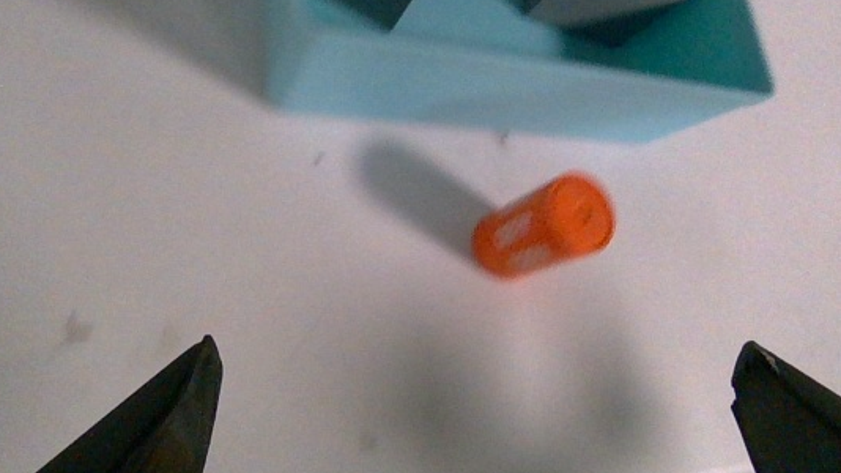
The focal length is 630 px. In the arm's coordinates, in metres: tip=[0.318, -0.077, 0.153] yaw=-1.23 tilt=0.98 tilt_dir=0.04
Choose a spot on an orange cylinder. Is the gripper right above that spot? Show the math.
Orange cylinder: pixel (563, 221)
Spot straight below the gripper: (211, 431)
Offset right in the picture ≈ 0.153 m
Offset up in the picture ≈ 0.107 m
Picture right, in the arm's axes = (cos(yaw), sin(yaw)) = (cos(-1.23), sin(-1.23)) = (0.334, -0.942)
Picture up, in the arm's axes = (-sin(yaw), cos(yaw)) = (0.942, 0.334)
Move = offset right * picture right + offset up * picture up = 0.153 * (0.334, -0.942) + 0.107 * (0.942, 0.334) = (0.152, -0.108) m
Goal = tip + move = (0.318, -0.077) + (0.152, -0.108) = (0.470, -0.185) m
Length of the move = sqrt(0.152^2 + (-0.108)^2) = 0.186 m
Lined up (within 0.02 m)? 0.186 >= 0.02, so no
